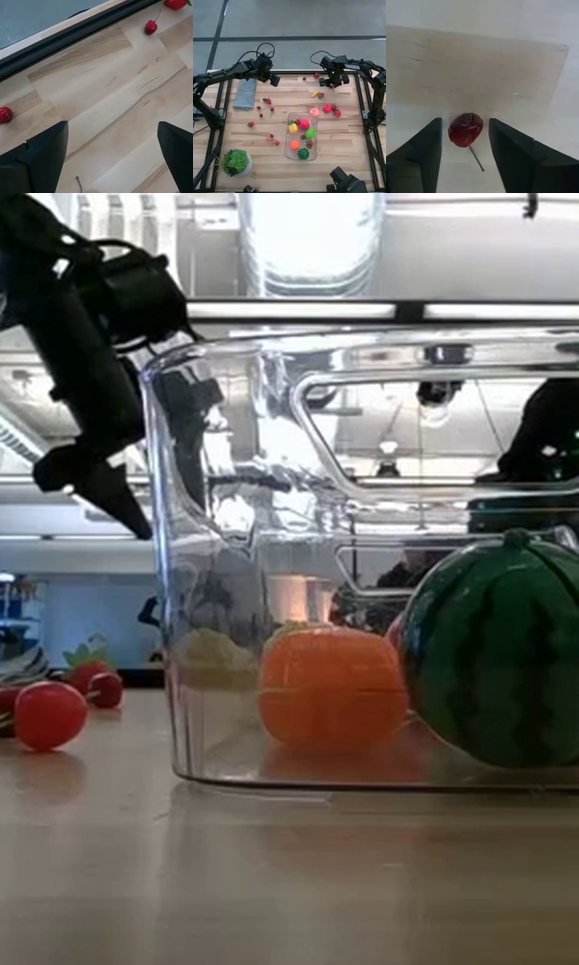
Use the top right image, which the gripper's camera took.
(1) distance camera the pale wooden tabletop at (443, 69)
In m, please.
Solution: I'd estimate 0.096m.
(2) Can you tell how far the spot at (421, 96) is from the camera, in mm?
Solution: I'd estimate 99mm.
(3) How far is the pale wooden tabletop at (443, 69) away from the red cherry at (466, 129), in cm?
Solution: About 3.5cm apart.
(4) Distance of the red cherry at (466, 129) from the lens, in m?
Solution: 0.095m.
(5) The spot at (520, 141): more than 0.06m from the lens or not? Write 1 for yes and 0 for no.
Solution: 1
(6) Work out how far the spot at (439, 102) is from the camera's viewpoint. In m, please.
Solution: Around 0.103m.
